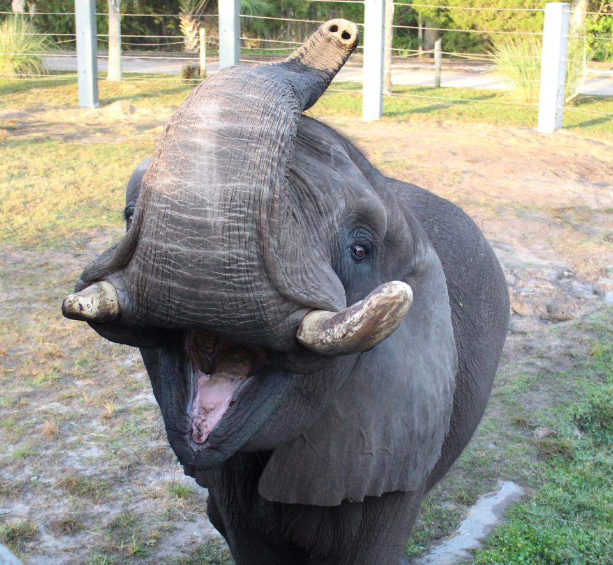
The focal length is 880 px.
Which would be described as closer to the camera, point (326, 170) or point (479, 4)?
point (326, 170)

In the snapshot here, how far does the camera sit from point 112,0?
54.2ft

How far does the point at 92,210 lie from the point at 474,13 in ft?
59.6

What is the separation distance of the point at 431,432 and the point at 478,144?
9.53m

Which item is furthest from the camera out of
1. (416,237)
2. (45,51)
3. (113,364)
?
(45,51)

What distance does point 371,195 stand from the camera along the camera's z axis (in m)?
2.21

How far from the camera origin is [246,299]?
176 centimetres

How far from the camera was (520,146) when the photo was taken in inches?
466

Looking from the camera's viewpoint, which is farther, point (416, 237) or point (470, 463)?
point (470, 463)

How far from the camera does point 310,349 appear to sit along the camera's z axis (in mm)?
1845

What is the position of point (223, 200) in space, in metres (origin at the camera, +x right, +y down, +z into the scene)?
(-0.16, -0.16, 1.67)

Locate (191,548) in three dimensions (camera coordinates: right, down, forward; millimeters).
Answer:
(-513, 1188, 3941)

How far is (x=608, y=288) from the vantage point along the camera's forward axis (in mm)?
7375

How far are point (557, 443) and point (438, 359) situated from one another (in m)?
2.55

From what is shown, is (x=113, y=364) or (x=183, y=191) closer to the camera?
(x=183, y=191)

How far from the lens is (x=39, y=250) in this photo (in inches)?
301

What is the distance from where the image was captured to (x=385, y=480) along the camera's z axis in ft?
8.31

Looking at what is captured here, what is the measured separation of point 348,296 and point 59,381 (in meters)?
3.65

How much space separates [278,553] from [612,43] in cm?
1921

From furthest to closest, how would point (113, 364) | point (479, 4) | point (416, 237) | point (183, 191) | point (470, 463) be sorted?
point (479, 4) → point (113, 364) → point (470, 463) → point (416, 237) → point (183, 191)

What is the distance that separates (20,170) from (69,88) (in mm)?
5712

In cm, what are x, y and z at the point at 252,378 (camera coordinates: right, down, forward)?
(-12, 21, 197)

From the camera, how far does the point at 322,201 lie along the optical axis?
6.75 feet
